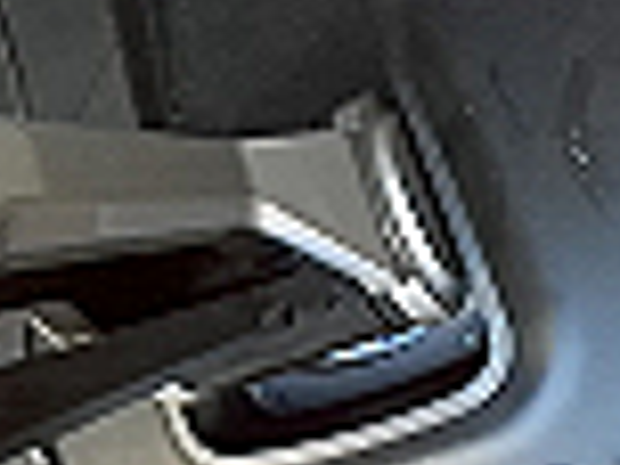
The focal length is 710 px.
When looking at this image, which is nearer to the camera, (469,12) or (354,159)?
(354,159)

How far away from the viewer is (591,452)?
0.374 metres

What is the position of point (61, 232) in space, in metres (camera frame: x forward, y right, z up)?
(0.184, -0.062, 0.000)

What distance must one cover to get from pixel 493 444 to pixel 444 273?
110 millimetres

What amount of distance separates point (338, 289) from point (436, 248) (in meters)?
0.071

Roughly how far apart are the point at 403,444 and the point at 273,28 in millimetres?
293

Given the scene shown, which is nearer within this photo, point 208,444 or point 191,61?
point 208,444

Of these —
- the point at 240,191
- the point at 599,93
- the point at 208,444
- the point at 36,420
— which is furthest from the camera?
the point at 208,444

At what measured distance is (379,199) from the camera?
0.334m

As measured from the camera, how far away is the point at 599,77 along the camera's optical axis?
37.9 cm

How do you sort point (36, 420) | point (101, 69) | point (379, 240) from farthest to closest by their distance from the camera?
point (101, 69)
point (379, 240)
point (36, 420)

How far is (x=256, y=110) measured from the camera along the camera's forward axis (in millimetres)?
500

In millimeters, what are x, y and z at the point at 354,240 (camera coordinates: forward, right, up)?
(309, 20, -3)

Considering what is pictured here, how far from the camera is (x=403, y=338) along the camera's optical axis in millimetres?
453

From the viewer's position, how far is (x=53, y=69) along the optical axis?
0.551m

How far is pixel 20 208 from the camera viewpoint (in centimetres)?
17.0

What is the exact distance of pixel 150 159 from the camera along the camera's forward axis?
22.1 cm

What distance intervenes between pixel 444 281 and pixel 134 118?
0.269 m

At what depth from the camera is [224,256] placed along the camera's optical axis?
292 mm

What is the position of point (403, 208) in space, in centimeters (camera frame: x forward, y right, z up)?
(33.8, 4.5, 1.2)

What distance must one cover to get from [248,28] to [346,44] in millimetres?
83

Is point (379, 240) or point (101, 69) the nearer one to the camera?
point (379, 240)

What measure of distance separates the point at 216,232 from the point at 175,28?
0.334 meters
